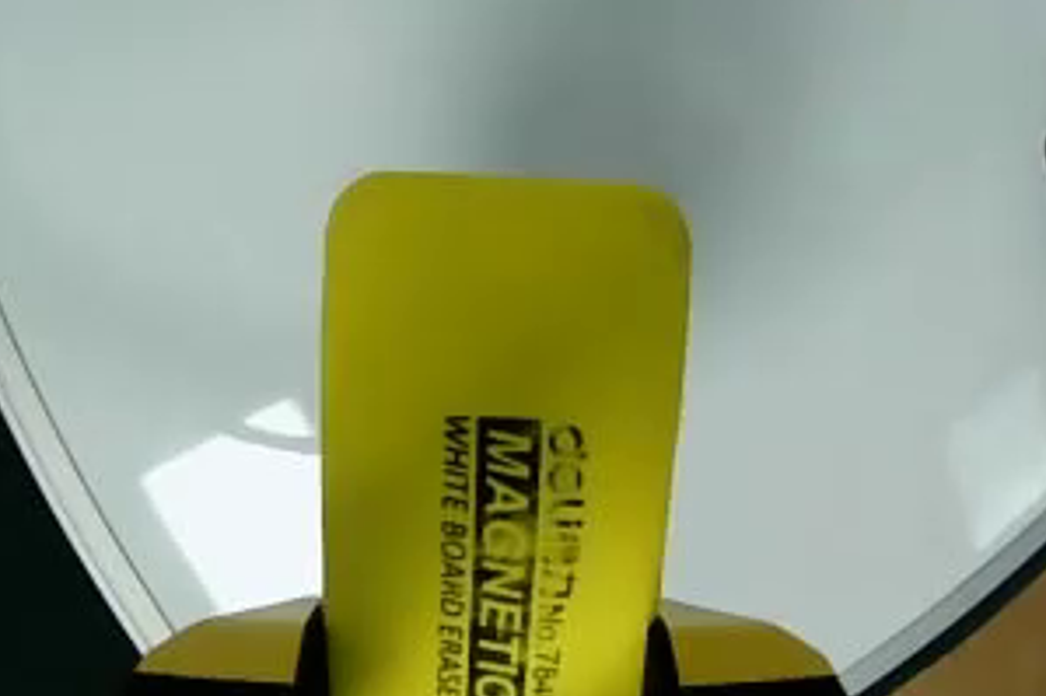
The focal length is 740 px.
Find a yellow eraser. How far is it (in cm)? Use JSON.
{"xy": [505, 313], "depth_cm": 9.4}
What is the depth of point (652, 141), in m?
0.232
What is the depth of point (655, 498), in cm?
9.5
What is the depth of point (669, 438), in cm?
9.5
